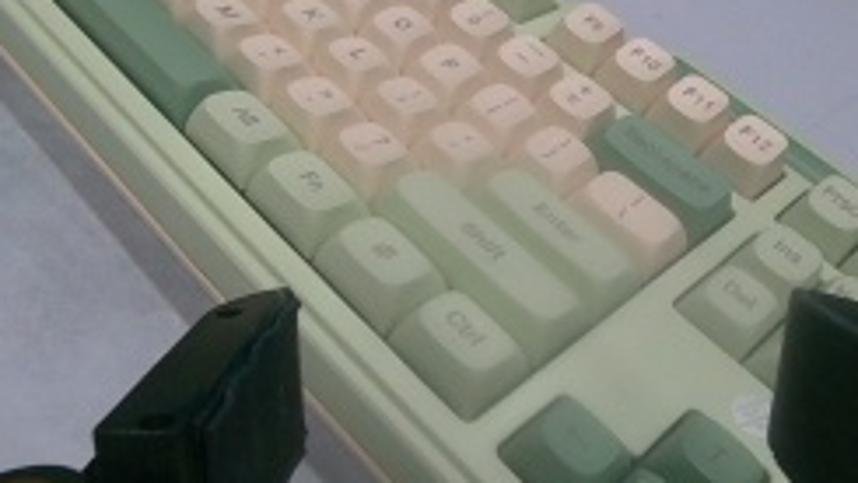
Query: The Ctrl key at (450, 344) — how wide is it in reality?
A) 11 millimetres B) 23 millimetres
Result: B
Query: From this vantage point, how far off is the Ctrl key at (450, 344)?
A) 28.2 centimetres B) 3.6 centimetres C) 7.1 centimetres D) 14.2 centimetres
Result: D
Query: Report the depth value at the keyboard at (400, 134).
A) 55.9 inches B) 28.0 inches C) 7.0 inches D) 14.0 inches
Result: C
